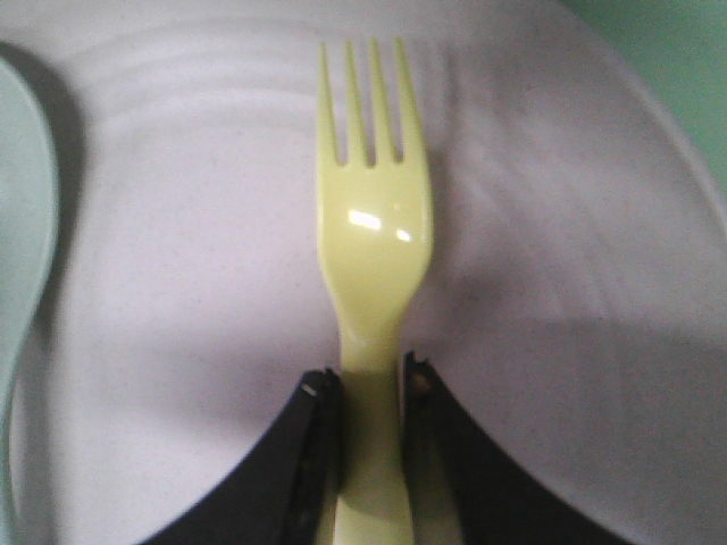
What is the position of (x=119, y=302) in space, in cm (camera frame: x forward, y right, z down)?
(14.2, -6.1, 1.1)

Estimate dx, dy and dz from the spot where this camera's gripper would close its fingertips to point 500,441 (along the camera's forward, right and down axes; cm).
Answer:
(2.2, 3.2, 1.3)

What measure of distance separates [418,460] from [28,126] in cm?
12.3

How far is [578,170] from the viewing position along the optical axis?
13.3 centimetres

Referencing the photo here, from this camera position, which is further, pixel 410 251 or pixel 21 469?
pixel 21 469

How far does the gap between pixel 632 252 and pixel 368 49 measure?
78mm

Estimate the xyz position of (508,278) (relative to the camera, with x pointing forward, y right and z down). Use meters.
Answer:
(0.136, 0.036, 0.005)

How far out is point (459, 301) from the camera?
0.14 metres

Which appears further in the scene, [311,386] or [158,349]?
[158,349]

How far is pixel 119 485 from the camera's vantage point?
146 mm

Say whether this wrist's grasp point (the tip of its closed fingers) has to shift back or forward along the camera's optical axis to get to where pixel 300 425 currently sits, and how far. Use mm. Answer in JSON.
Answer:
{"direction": "back", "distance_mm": 27}

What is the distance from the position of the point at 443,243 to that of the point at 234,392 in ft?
0.21

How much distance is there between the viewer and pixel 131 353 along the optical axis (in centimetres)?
14.3

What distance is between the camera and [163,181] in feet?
0.46

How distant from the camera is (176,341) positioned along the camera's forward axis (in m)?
0.14

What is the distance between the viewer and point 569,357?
13.6cm

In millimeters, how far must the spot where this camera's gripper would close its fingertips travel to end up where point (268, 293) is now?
42

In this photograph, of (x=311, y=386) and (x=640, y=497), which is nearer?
(x=311, y=386)

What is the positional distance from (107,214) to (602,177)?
0.12 metres

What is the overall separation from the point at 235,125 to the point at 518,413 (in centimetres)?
9.9

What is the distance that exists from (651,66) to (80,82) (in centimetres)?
13.6

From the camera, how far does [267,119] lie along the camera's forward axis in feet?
0.45

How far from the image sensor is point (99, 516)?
146 mm

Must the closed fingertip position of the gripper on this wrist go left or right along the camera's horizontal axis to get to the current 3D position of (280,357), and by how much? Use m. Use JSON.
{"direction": "left", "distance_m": 0.023}

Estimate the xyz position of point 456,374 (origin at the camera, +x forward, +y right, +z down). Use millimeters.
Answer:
(138, 24, 28)
